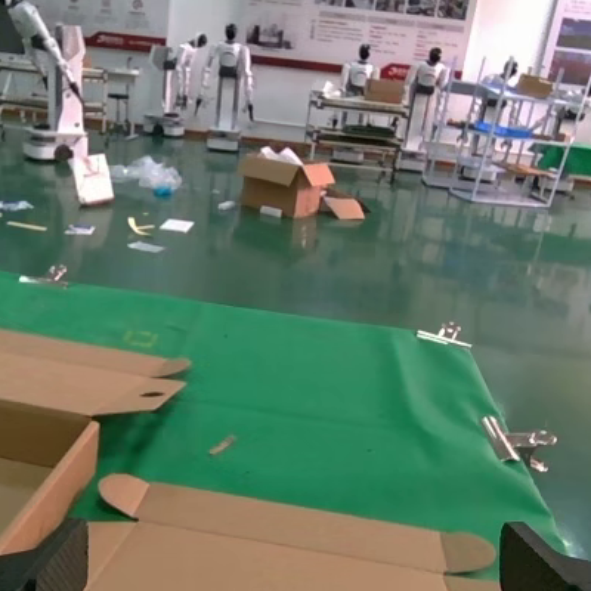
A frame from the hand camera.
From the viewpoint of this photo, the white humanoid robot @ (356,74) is 690.7 centimetres away.
